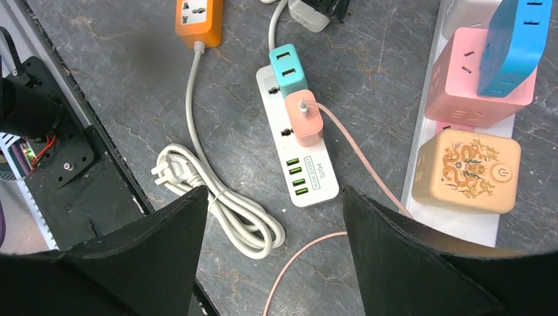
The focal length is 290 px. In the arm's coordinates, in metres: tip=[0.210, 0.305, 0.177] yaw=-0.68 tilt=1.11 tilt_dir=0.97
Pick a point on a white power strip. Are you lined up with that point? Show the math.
White power strip: at (314, 172)
Going straight down, the gripper lands at: (299, 205)
Offset right in the picture ≈ 0.016 m
Offset up in the picture ≈ 0.032 m
Picture right, in the arm's axes = (cos(yaw), sin(yaw)) = (cos(-0.68), sin(-0.68)) = (0.778, -0.629)
Picture up, in the arm's axes = (-sin(yaw), cos(yaw)) = (0.629, 0.778)
Move = offset right × picture right + offset up × picture up = 0.016 × (0.778, -0.629) + 0.032 × (0.629, 0.778) = (0.033, 0.015) m
Target = tip + move = (0.210, 0.305) + (0.033, 0.015) = (0.243, 0.320) m
Distance to move = √(0.033² + 0.015²) = 0.036 m
Lined up (within 0.02 m)? 0.036 ≥ 0.02, so no
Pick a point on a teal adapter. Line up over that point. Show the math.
Teal adapter: at (283, 56)
Going straight down, the gripper lands at: (299, 205)
Offset right in the picture ≈ -0.007 m
Offset up in the picture ≈ 0.134 m
Picture right, in the arm's axes = (cos(yaw), sin(yaw)) = (cos(-0.68), sin(-0.68)) = (0.778, -0.629)
Picture up, in the arm's axes = (-sin(yaw), cos(yaw)) = (0.629, 0.778)
Move = offset right × picture right + offset up × picture up = -0.007 × (0.778, -0.629) + 0.134 × (0.629, 0.778) = (0.079, 0.109) m
Target = tip + move = (0.210, 0.305) + (0.079, 0.109) = (0.289, 0.414) m
Distance to move = √(0.079² + 0.109²) = 0.135 m
Already lined up (within 0.02 m)? 0.135 ≥ 0.02, so no
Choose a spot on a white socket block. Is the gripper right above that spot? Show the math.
White socket block: at (470, 13)
Going straight down, the gripper lands at: (299, 205)
Offset right in the picture ≈ 0.155 m
Offset up in the picture ≈ 0.159 m
Picture right, in the arm's axes = (cos(yaw), sin(yaw)) = (cos(-0.68), sin(-0.68)) = (0.778, -0.629)
Picture up, in the arm's axes = (-sin(yaw), cos(yaw)) = (0.629, 0.778)
Move = offset right × picture right + offset up × picture up = 0.155 × (0.778, -0.629) + 0.159 × (0.629, 0.778) = (0.221, 0.026) m
Target = tip + move = (0.210, 0.305) + (0.221, 0.026) = (0.431, 0.331) m
Distance to move = √(0.221² + 0.026²) = 0.223 m
Lined up (within 0.02 m)? 0.223 ≥ 0.02, so no
